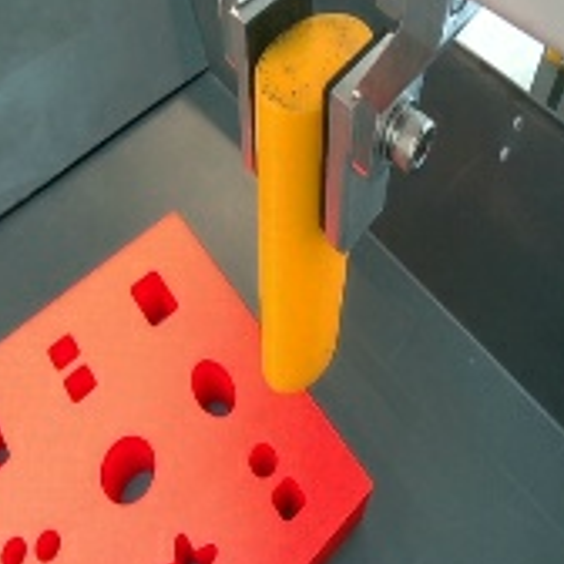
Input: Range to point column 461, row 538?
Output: 37.2 cm
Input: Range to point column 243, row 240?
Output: 48.7 cm
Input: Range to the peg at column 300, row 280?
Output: 15.9 cm
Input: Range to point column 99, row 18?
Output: 51.6 cm
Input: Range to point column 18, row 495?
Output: 32.9 cm
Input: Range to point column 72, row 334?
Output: 38.2 cm
